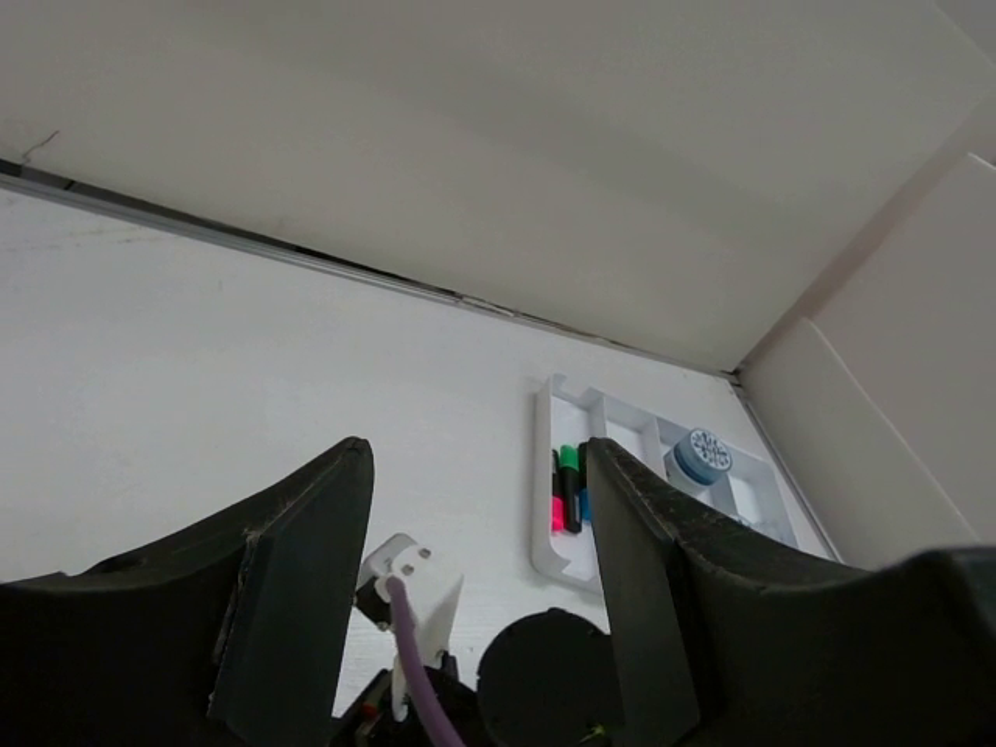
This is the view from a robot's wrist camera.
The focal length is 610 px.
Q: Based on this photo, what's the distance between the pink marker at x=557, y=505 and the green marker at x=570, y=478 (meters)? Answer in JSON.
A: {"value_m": 0.042}
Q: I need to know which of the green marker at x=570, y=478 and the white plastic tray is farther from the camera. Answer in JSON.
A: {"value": "white plastic tray"}
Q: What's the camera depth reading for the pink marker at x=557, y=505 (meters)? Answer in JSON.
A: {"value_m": 0.629}
